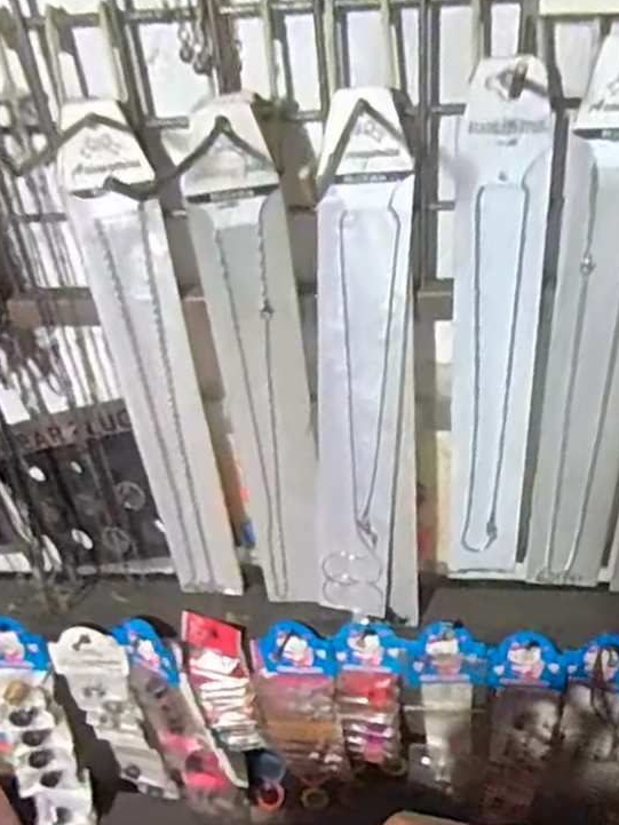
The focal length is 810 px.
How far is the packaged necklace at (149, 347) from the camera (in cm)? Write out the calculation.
Edges: (86, 101), (210, 592)
True size ≈ 26.5 cm
Apparent size = √((210 - 86)² + (592 - 101)²) = 506 px
Depth = focal length × true size / apparent size = 810 × 26.5 / 506 = 42.4 cm
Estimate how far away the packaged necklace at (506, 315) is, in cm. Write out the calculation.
Edges: (507, 59), (494, 575)
True size ≈ 25.3 cm
Apparent size = √((507 - 494)² + (575 - 59)²) = 516 px
Depth = focal length × true size / apparent size = 810 × 25.3 / 516 = 39.7 cm
